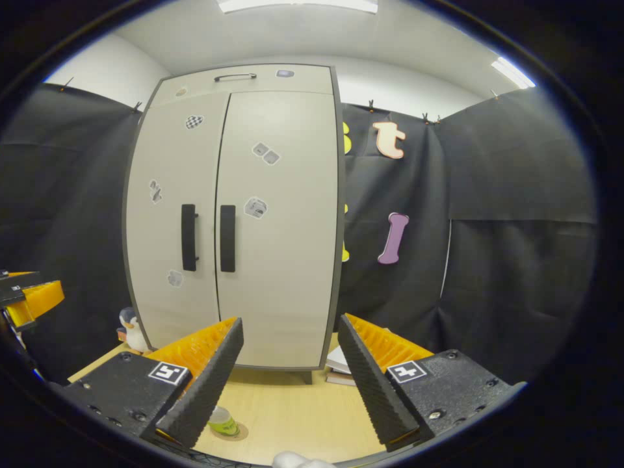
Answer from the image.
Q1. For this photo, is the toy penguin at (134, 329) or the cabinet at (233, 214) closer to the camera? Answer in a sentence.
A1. Of the toy penguin at (134, 329) and the cabinet at (233, 214), the shallower in depth is the cabinet.

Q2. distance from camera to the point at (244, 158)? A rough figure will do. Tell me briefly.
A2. The camera is separated from the point at (244, 158) by 373mm.

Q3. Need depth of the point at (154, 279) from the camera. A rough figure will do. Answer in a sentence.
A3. The point at (154, 279) has a depth from the camera of 366mm.

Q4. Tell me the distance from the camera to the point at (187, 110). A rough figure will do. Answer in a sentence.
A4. The camera sees the point at (187, 110) at a depth of 345mm.

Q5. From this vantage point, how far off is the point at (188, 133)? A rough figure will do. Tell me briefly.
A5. The depth at the point at (188, 133) is 350mm.

